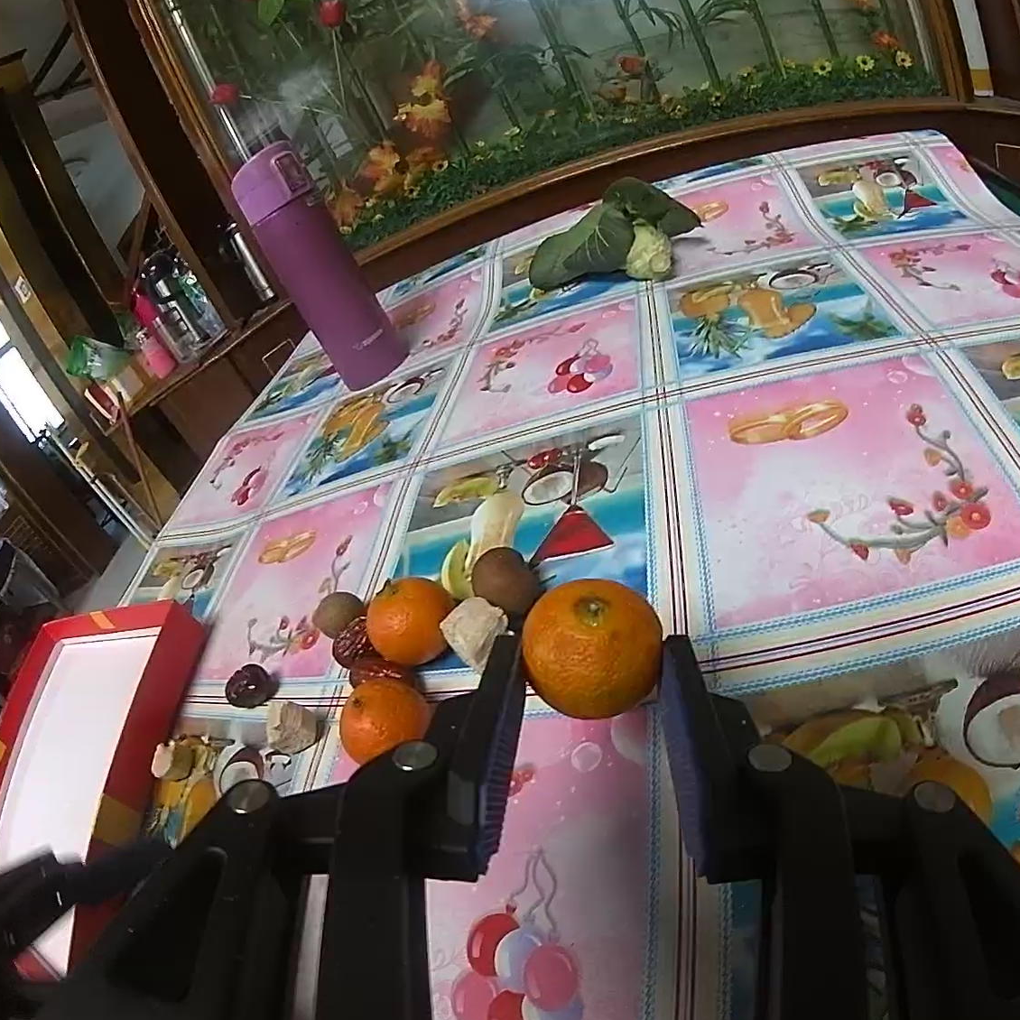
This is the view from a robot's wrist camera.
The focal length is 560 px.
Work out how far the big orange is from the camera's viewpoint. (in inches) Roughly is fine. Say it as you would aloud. four inches
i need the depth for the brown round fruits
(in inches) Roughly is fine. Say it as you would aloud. eight inches
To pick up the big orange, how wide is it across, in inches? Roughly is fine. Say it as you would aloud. one inch
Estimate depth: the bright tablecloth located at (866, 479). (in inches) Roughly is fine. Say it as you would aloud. eight inches
